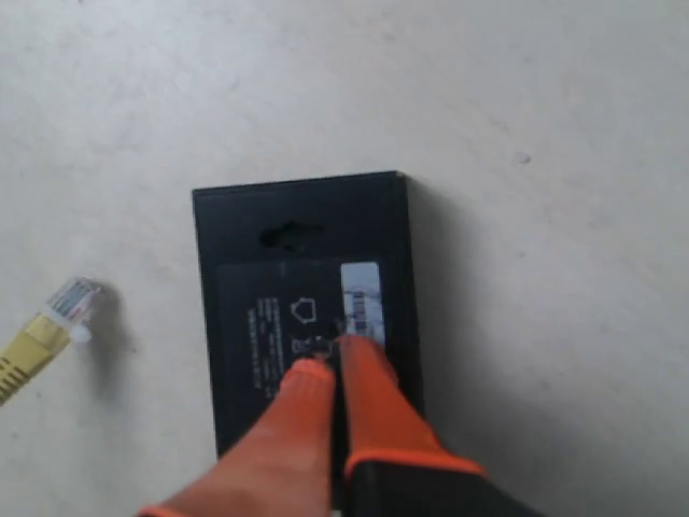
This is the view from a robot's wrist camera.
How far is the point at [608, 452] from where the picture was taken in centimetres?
13.8 cm
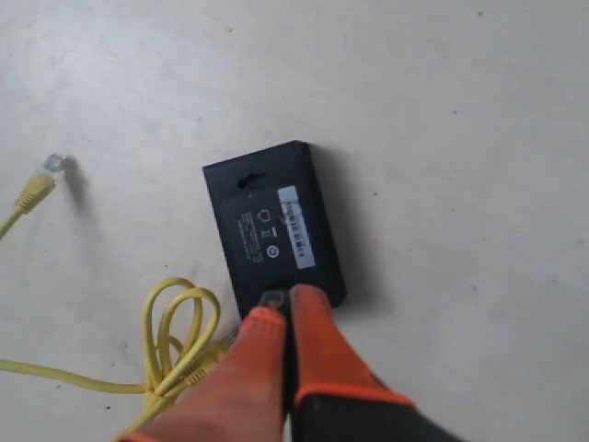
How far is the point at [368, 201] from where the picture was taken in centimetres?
22.9 cm
